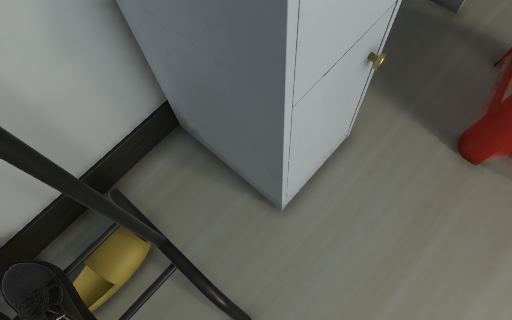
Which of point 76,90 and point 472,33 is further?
point 472,33

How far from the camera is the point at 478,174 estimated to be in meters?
0.850

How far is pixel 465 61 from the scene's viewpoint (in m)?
0.979

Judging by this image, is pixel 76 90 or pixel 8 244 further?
pixel 8 244

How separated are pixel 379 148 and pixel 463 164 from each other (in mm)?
199

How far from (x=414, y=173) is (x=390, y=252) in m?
0.204

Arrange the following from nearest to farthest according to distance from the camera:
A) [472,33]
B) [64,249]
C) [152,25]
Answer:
[152,25] → [64,249] → [472,33]

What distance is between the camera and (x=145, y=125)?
0.842 metres

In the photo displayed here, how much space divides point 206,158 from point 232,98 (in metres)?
0.405

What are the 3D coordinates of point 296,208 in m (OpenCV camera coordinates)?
(0.096, 0.115, 0.843)

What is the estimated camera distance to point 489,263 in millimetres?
770

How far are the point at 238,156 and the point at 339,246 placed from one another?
0.307 meters

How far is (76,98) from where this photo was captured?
653 mm

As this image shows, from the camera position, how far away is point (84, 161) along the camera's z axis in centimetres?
77.4

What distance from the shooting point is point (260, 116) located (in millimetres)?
498

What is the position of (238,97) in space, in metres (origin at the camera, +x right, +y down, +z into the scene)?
(-0.025, -0.088, 0.504)

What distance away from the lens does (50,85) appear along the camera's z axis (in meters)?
0.595

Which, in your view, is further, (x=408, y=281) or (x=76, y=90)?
(x=408, y=281)

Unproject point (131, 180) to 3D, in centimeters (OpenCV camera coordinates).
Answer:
(-31.3, 5.2, 89.6)

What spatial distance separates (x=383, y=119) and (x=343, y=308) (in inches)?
18.70

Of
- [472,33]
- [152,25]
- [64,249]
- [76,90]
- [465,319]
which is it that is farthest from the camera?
[472,33]

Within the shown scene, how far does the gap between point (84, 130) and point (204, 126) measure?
240mm

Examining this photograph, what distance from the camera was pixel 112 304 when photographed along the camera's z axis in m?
0.782
